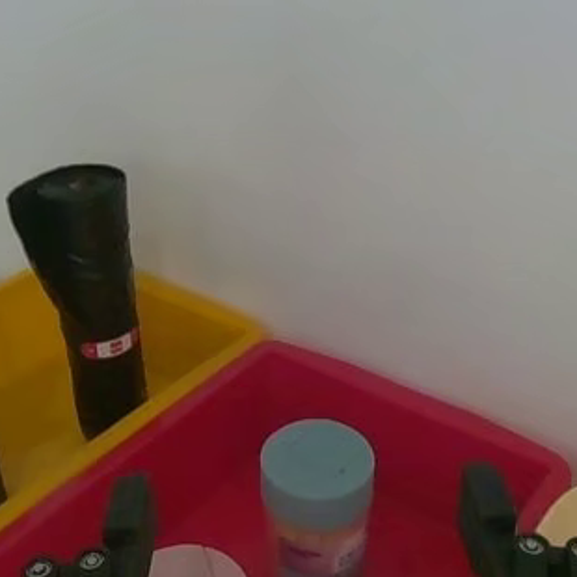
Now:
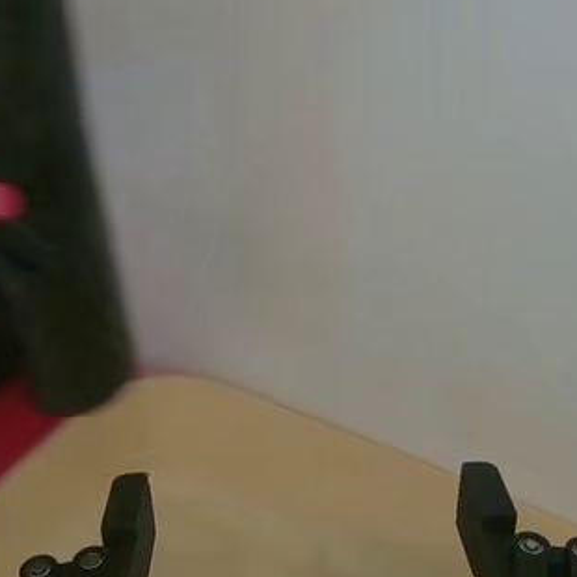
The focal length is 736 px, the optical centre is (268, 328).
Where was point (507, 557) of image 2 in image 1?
on the gripper
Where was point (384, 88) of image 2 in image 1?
out of view
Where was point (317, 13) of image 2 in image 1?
out of view
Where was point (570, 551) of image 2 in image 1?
on the gripper
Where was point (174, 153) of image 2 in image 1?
out of view
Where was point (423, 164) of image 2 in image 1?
out of view
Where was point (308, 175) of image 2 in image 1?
out of view
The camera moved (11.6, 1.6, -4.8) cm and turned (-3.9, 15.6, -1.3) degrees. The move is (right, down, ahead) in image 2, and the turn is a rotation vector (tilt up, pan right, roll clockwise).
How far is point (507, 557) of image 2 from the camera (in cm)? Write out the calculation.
Same point in image 1: it moves with the camera, so can't triangulate
Depth ≈ 15.0 cm
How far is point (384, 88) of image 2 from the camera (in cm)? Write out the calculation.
Same point in image 1: out of view, so can't triangulate
Depth ≈ 29.0 cm
